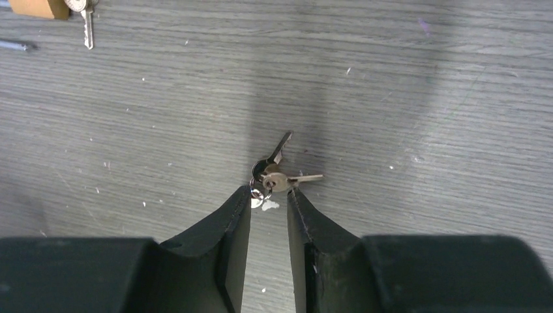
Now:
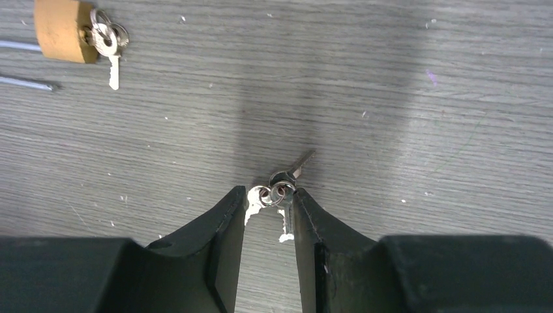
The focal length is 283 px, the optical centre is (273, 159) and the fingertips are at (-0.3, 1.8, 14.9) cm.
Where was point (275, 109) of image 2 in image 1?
[254, 67]
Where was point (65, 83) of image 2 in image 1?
[40, 43]
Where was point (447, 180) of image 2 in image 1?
[439, 145]
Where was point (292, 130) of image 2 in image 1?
[272, 89]
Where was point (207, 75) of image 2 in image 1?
[182, 31]
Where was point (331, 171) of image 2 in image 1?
[315, 135]
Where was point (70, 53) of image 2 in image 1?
[38, 8]
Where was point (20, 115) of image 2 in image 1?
[1, 79]
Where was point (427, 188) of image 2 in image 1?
[417, 153]
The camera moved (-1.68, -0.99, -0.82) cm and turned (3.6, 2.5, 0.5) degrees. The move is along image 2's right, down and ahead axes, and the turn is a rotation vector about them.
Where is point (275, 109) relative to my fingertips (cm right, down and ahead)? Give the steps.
Match in image 1: (254, 67)
Lens distortion: small
Corrected for the turn = (254, 67) rotated by (-3.6, -2.5, -0.5) degrees = (241, 86)
Parallax in x = 241 − 275 = -34 px
Pixels from centre = 241 − 273 = -32 px
Depth = (focal length × move right − pixels from centre × move ahead) / parallax = (283 × (-1.68) − (-32) × (-0.82)) / (-34) = (-475.44 − 26.24) / (-34) = -501.68 / (-34) = 14.8 cm
Right of the camera = (x − centre x) × depth / focal length = (275 − 273) × 14.8 / 283 = 0.1 cm
Down from the camera = (y − centre y) × depth / focal length = (109 − 159) × 14.8 / 283 = -2.6 cm
From the fingertips = (right, down, depth) − fingertips = (0.1, -2.6, 14.8) − (-0.3, 1.8, 14.9) = (0.4, -4.4, -0.1) cm
Between the fingers? no
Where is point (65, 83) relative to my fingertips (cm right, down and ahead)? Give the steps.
Match in image 1: (40, 43)
Lens distortion: small
Corrected for the turn = (40, 43) rotated by (-3.6, -2.5, -0.5) degrees = (23, 61)
Parallax in x = 23 − 65 = -42 px
Pixels from centre = 23 − 273 = -250 px
Depth = (focal length × move right − pixels from centre × move ahead) / parallax = (283 × (-1.68) − (-250) × (-0.82)) / (-42) = (-475.44 − 205) / (-42) = -680.44 / (-42) = 16.2 cm
Right of the camera ≈ -12.1 cm
Down from the camera ≈ -4.4 cm
From the fingertips = (right, down, depth) − fingertips = (-12.1, -4.4, 16.2) − (-0.3, 1.8, 14.9) = (-11.8, -6.2, 1.3) cm
Between the fingers? no
